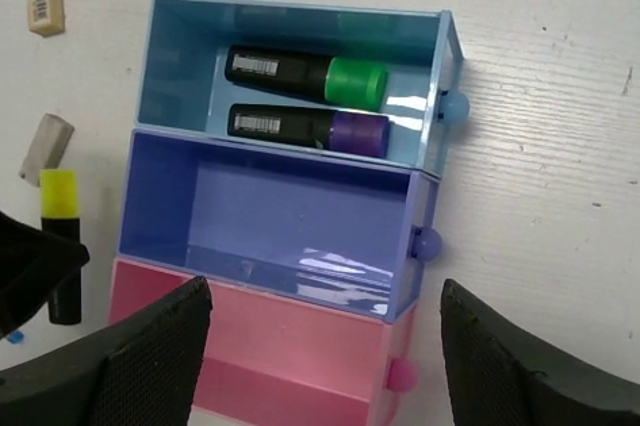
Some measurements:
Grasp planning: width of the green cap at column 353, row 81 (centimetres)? I'd put it at 3.5 cm.
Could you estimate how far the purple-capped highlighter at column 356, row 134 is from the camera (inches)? Roughly 12.3 in from the viewpoint.
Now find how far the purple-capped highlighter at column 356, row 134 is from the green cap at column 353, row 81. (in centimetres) About 3.1 cm, straight-line.
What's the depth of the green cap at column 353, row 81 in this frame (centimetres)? About 31.0 cm from the camera.
